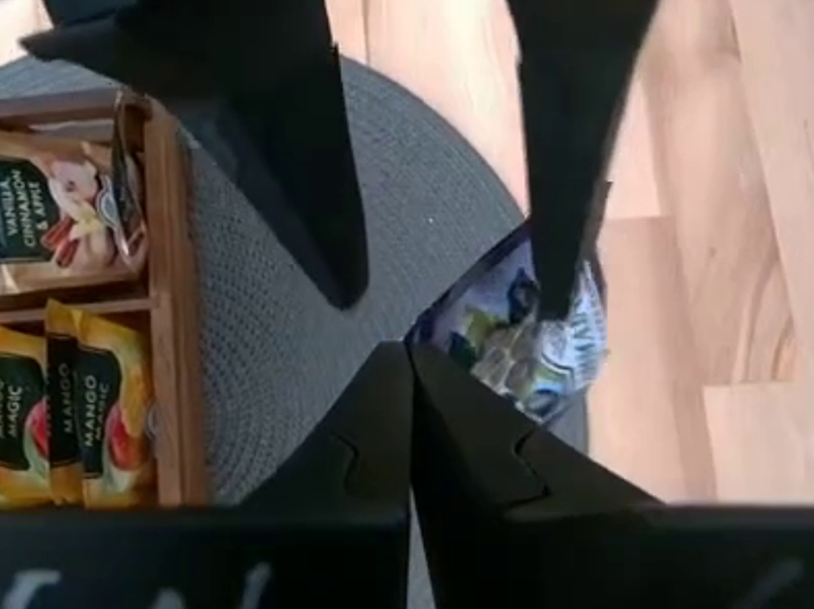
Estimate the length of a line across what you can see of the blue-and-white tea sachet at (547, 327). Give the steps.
Physical span ≈ 3.1 cm
Endpoints: (463, 275), (602, 361)
Apparent span = √((602 - 463)² + (361 - 275)²) = 163 px
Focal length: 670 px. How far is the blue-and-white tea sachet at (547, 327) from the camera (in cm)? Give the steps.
Depth = focal length × physical span / apparent span = 670 × 3.1 / 163 = 12.7 cm
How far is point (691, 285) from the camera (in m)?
0.304
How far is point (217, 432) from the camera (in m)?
0.292
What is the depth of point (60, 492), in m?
0.212
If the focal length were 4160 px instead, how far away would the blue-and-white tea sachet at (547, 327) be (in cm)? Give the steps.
Depth = focal length × physical span / apparent span = 4160 × 3.1 / 163 = 79.1 cm
